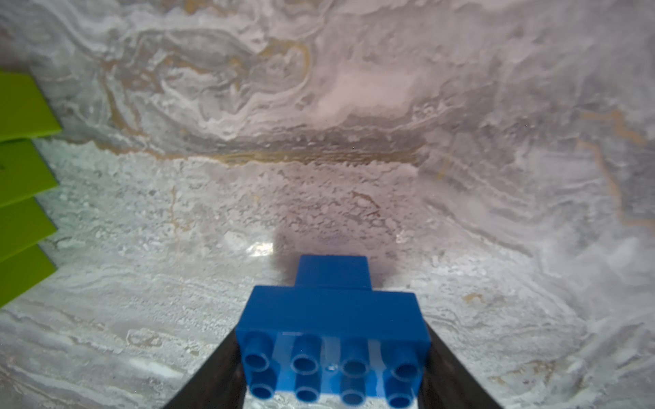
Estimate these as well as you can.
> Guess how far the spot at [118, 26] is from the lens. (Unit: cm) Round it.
8 centimetres.
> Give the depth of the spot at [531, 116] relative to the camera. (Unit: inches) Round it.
3 inches.
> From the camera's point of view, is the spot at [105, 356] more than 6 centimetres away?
Yes.
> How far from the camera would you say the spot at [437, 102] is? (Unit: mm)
82 millimetres.
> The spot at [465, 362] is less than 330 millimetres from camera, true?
Yes.
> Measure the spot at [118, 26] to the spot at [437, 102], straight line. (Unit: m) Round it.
0.11 metres.
